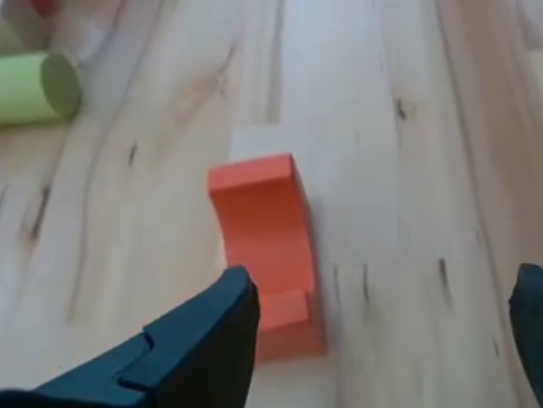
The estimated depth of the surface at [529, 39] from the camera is 0.210m.
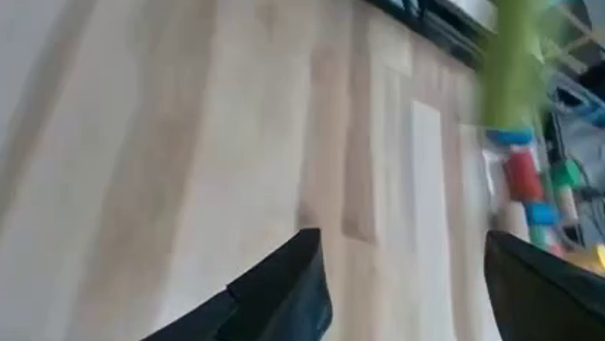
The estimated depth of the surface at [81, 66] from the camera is 0.333m.
